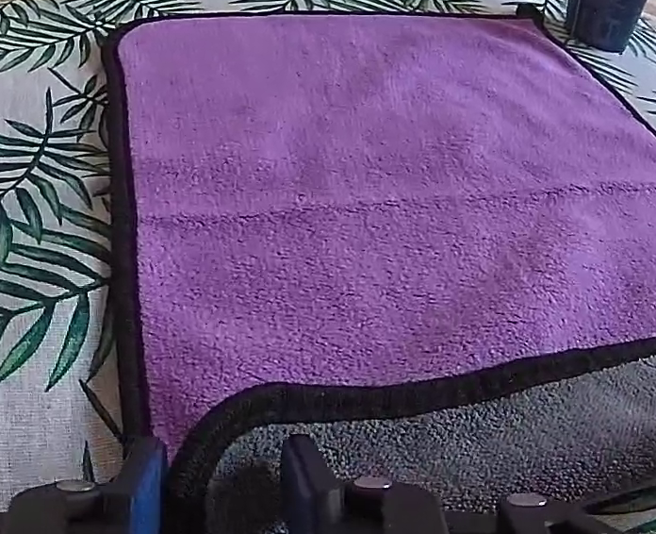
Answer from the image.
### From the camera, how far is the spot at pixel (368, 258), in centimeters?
Approximately 24.5 cm.

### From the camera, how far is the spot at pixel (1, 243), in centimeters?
Approximately 23.2 cm.

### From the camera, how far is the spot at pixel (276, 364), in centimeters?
Approximately 20.4 cm.

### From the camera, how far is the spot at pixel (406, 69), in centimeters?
Approximately 35.3 cm.

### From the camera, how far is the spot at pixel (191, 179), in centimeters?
Approximately 26.4 cm.

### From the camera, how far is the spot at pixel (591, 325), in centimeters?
Approximately 23.6 cm.

